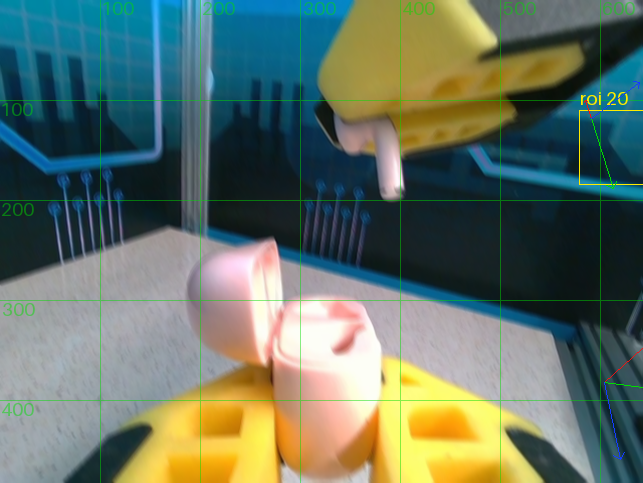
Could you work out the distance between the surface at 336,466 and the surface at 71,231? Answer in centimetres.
66 centimeters
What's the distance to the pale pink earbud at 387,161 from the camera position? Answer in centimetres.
10 centimeters
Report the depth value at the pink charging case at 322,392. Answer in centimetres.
6 centimeters
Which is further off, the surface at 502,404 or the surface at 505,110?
The surface at 502,404
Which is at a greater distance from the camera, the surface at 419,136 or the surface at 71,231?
The surface at 71,231
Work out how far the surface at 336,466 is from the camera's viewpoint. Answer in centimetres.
7 centimeters
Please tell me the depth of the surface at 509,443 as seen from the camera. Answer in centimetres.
6 centimeters
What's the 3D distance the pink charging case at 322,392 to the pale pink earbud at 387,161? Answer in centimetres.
6 centimeters
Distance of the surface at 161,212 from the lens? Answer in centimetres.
77 centimeters
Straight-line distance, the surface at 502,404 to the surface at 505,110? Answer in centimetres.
38 centimeters
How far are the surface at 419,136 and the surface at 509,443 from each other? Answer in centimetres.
9 centimeters
